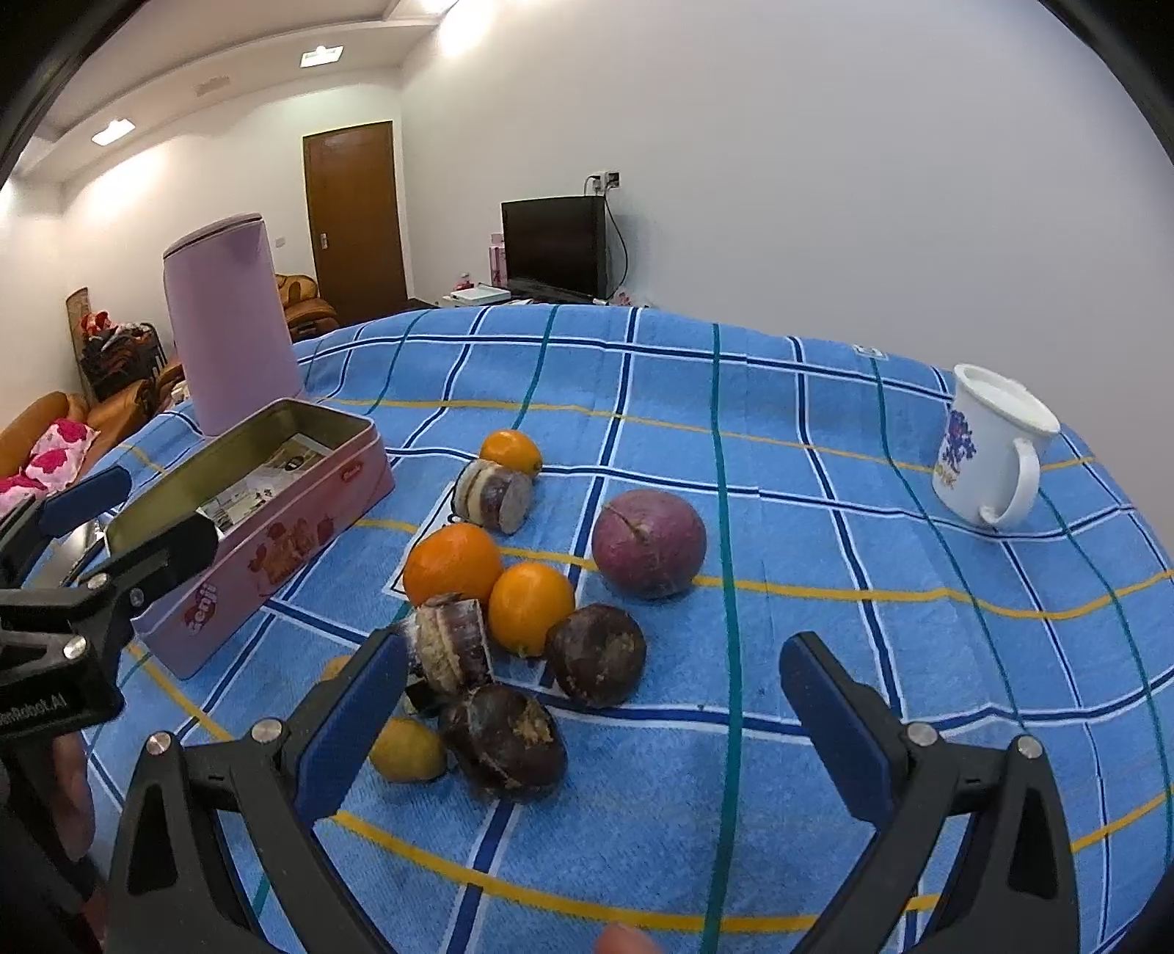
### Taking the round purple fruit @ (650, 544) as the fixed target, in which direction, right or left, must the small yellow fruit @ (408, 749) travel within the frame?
Right

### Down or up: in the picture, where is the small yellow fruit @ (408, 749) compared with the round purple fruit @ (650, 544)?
Down

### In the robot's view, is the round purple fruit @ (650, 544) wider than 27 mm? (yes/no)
Yes

